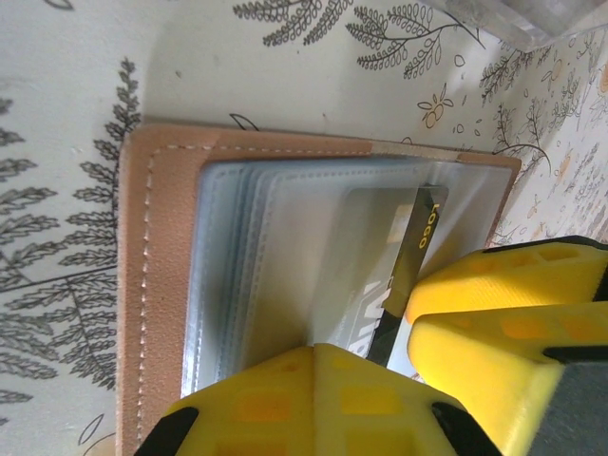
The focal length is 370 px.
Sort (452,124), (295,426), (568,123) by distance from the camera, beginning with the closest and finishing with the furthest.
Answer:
1. (295,426)
2. (452,124)
3. (568,123)

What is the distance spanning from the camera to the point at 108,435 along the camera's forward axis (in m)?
0.077

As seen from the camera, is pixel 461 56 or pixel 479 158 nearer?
pixel 461 56

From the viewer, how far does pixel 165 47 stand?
0.056 m

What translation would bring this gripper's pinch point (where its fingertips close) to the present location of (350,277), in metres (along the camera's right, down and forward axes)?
(0.009, -0.022, 0.002)

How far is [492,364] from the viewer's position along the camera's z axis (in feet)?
0.288

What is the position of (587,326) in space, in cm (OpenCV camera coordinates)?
(6.7, 2.3, 8.8)

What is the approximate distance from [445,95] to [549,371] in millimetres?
79

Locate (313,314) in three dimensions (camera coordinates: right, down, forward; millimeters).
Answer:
(2, 21, 91)

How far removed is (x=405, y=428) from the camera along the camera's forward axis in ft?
0.188

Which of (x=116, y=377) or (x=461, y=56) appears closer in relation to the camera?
(x=116, y=377)

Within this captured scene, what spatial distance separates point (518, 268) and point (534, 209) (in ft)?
0.415

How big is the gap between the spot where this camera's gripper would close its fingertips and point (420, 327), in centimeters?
3.3

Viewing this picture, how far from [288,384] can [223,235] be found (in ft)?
0.103

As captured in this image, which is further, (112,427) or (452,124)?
(452,124)

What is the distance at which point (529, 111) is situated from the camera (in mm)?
161

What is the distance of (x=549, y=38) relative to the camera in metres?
0.121

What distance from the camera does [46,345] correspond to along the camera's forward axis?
0.061 meters

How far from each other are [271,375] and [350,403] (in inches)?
0.67

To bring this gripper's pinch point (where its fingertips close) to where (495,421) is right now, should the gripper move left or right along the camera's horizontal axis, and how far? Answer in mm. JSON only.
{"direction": "right", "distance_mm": 43}

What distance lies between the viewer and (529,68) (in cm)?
14.4

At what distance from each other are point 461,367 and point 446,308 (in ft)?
0.116

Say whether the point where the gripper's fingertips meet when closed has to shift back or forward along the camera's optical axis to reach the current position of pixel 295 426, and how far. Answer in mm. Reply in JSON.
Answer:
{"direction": "back", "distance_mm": 36}

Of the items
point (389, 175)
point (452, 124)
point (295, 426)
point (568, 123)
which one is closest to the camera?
point (295, 426)

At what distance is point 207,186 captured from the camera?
62 millimetres

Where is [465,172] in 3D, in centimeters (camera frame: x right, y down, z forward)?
(5.4, -1.9, 12.5)

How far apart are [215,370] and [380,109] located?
0.241 ft
